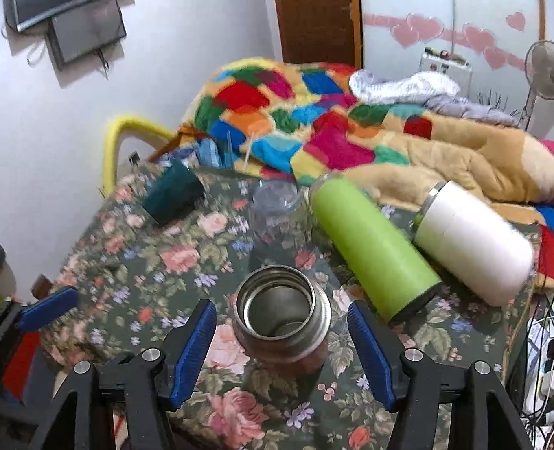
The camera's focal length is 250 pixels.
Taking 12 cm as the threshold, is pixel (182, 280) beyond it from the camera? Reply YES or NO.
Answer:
YES
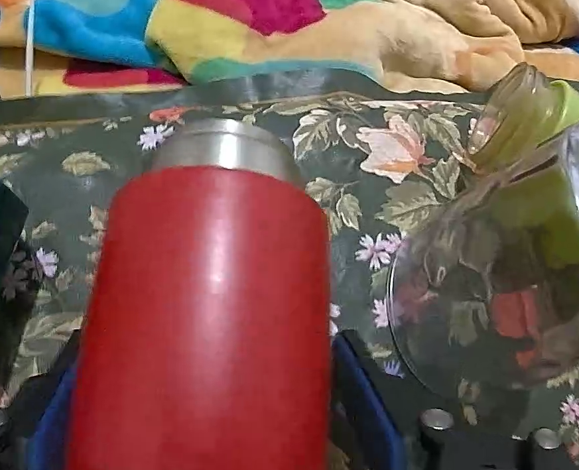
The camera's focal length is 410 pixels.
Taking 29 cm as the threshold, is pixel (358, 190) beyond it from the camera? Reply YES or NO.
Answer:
NO
